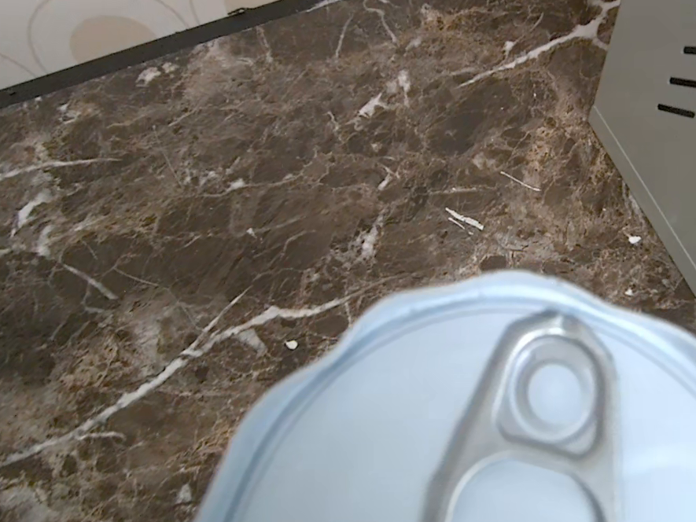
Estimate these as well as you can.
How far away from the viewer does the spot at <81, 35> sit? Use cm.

About 43.8 cm.

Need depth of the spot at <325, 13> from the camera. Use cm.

About 39.2 cm.

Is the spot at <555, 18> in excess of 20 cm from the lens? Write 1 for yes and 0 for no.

1

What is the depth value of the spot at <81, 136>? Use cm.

About 40.6 cm.

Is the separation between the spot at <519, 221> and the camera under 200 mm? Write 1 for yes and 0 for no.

0

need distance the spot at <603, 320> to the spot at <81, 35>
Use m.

About 0.462 m.

